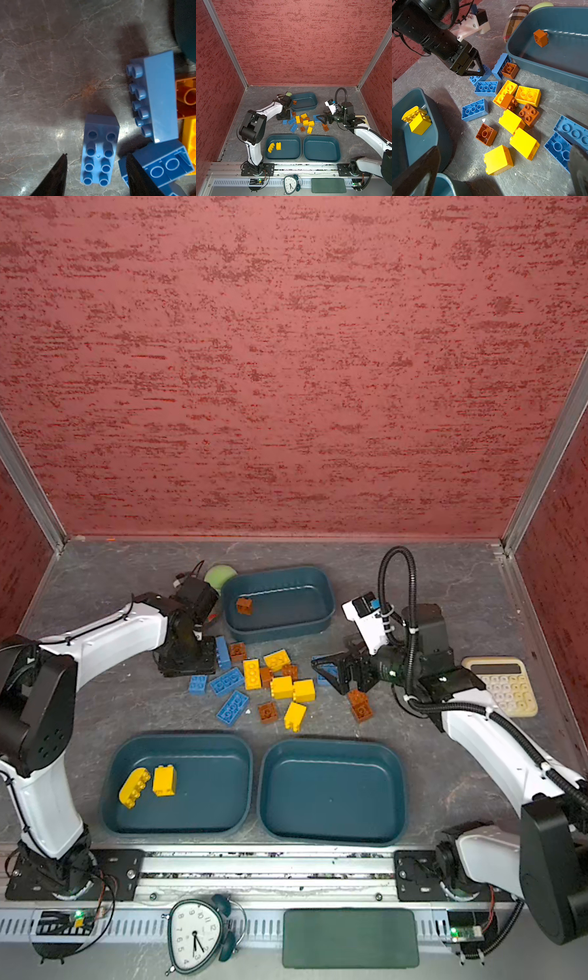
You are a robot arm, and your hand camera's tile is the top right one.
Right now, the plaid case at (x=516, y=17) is 40 cm from the gripper tips.
